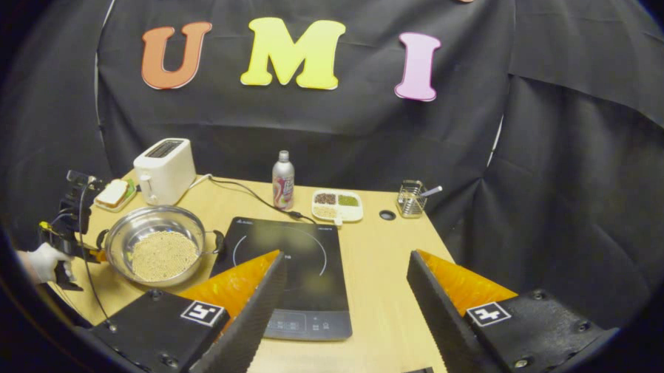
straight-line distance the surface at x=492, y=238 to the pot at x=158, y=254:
46.4 in
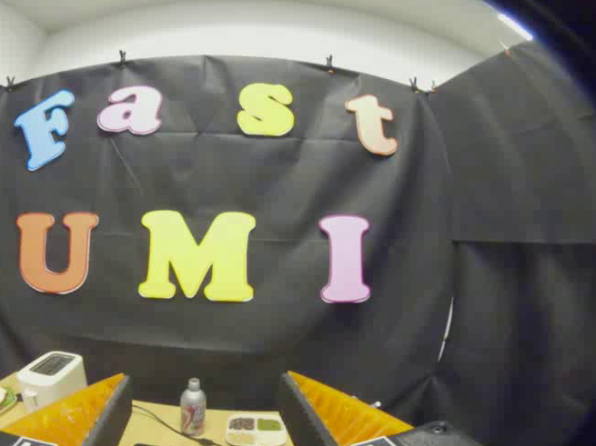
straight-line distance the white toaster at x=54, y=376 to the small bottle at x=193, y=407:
14.6 in
